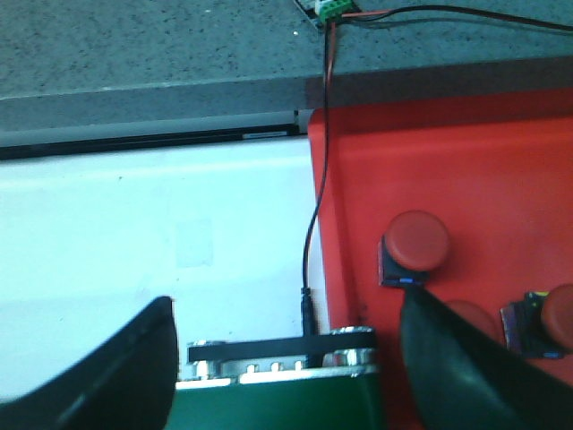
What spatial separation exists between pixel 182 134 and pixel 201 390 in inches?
8.64

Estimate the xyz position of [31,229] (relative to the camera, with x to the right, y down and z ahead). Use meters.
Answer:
(-0.207, 0.021, 0.366)

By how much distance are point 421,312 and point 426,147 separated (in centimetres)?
29.0

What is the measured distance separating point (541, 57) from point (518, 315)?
16.6 cm

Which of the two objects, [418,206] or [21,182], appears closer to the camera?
[418,206]

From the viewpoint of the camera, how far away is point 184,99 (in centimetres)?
30.7

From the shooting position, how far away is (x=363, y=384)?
243 mm

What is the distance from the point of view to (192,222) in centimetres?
36.0

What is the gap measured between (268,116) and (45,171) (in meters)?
0.199

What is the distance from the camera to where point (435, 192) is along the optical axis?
1.154ft

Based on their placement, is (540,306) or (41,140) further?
(41,140)

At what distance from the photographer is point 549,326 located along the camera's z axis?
0.242 metres

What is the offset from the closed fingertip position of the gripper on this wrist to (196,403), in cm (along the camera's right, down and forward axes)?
(-5.1, 7.7, 12.7)

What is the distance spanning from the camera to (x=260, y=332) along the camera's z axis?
0.324 meters

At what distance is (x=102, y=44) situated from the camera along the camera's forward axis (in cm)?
30.9

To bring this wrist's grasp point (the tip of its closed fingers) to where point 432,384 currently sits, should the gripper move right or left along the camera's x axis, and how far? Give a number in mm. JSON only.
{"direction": "right", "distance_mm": 29}

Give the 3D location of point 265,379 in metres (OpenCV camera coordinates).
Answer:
(-0.010, 0.097, 0.246)

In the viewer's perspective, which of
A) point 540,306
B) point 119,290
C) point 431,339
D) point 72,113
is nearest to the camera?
point 431,339

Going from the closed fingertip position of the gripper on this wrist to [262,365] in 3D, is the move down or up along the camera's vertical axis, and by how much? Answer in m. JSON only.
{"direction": "down", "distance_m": 0.063}

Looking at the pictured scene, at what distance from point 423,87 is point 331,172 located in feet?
0.290

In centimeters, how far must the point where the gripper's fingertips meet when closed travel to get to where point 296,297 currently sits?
21.8

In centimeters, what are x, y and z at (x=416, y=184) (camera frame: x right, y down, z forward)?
(10.7, -1.7, 35.5)

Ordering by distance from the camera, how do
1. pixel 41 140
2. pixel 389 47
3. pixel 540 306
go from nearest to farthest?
pixel 540 306 → pixel 389 47 → pixel 41 140

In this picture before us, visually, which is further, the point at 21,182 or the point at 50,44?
the point at 21,182

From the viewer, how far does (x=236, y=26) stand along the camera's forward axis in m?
0.308

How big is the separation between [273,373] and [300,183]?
0.165 metres

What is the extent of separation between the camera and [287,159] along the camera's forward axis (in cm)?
37.4
